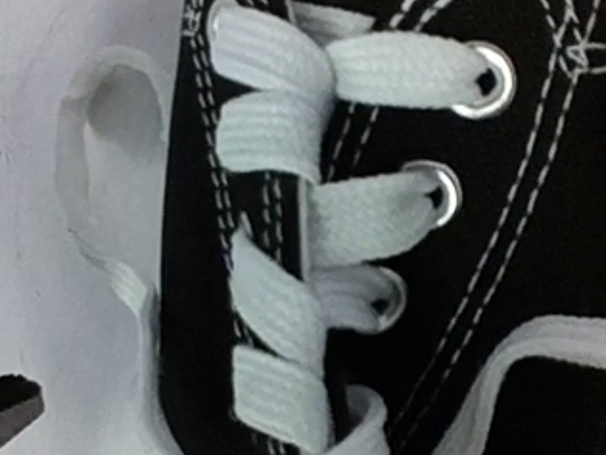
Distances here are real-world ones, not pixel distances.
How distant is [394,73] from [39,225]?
0.139 meters

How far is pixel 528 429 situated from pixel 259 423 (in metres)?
0.033

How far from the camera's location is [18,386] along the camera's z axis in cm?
11.4

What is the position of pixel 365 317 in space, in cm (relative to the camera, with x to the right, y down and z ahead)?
(0.8, 1.2, 8.4)

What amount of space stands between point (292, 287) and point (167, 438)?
35 mm

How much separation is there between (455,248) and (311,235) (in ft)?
0.059

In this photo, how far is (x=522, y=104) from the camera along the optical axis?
0.244 ft

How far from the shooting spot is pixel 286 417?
7.1 cm

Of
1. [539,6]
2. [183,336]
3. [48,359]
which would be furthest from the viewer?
[48,359]

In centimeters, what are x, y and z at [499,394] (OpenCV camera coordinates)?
(2.4, 2.0, 7.7)

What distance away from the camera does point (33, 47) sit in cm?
19.1

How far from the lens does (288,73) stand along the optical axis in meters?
0.080

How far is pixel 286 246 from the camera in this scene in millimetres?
76

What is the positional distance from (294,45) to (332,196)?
0.020 metres

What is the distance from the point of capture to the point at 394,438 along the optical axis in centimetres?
8.3

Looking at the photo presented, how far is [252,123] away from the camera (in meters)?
0.081

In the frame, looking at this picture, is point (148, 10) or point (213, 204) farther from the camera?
point (148, 10)

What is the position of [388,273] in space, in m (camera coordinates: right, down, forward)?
(0.011, 0.006, 0.083)

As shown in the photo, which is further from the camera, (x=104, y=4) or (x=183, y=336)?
(x=104, y=4)

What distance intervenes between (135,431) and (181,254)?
8.1 cm

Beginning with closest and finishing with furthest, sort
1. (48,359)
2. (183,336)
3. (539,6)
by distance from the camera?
(539,6) → (183,336) → (48,359)

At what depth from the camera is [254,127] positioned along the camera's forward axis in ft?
0.264
